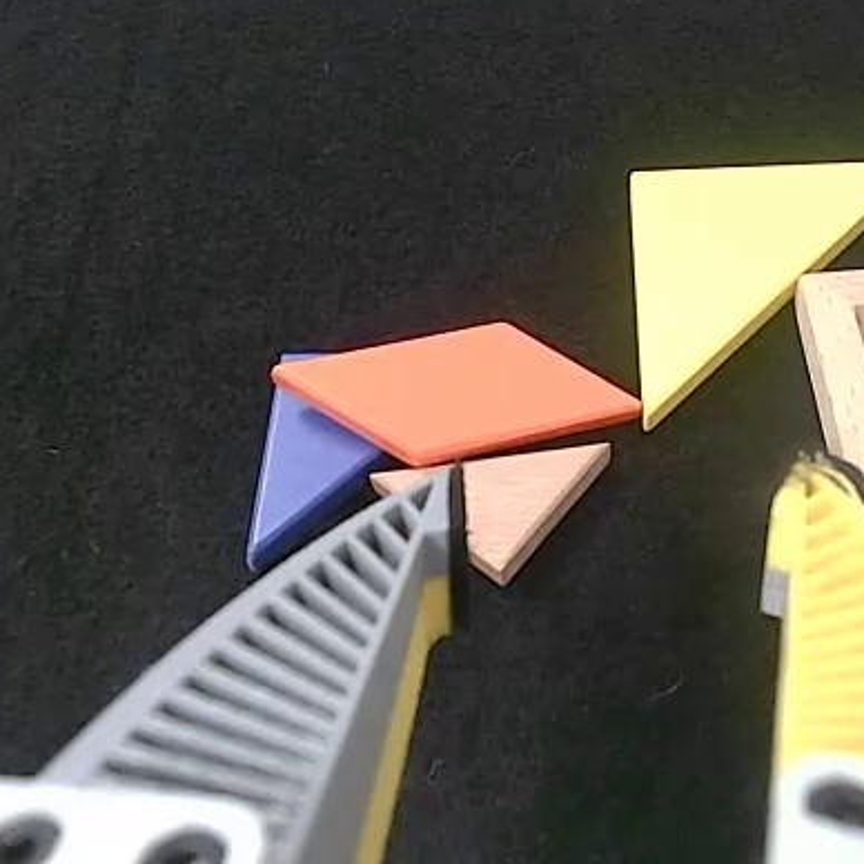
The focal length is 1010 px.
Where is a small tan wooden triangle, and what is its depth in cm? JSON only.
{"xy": [517, 495], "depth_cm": 19.6}
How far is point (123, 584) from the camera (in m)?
0.201
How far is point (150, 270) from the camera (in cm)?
24.8
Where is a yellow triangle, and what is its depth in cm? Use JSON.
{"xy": [724, 234], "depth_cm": 23.1}
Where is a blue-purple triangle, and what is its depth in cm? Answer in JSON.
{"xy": [319, 462], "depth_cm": 20.2}
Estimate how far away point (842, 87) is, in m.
0.257
